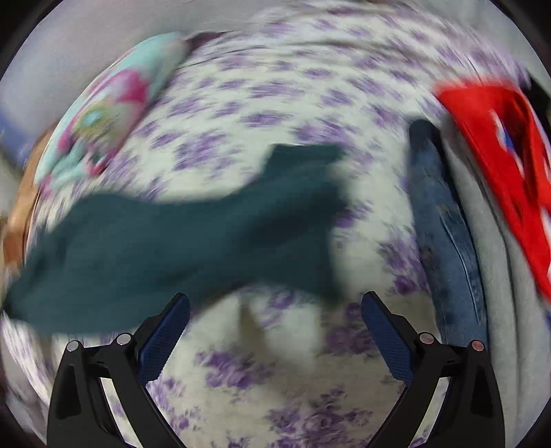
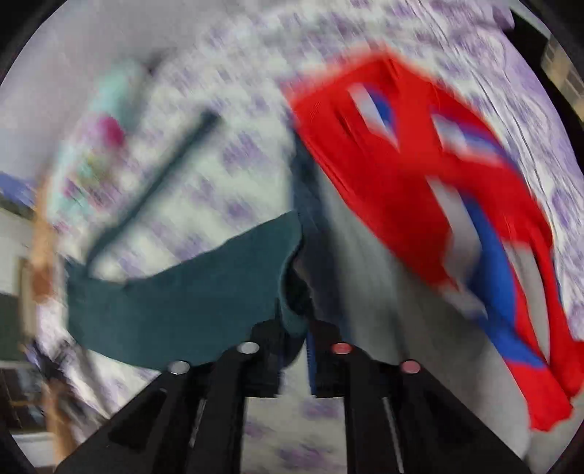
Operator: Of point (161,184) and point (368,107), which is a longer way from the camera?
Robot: Point (161,184).
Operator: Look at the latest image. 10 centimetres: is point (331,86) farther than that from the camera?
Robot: Yes.
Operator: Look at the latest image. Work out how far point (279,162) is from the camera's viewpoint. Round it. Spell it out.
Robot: Twenty-six centimetres.
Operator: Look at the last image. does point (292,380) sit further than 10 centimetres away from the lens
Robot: Yes.
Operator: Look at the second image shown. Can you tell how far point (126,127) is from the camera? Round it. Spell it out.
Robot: Thirty-nine centimetres.
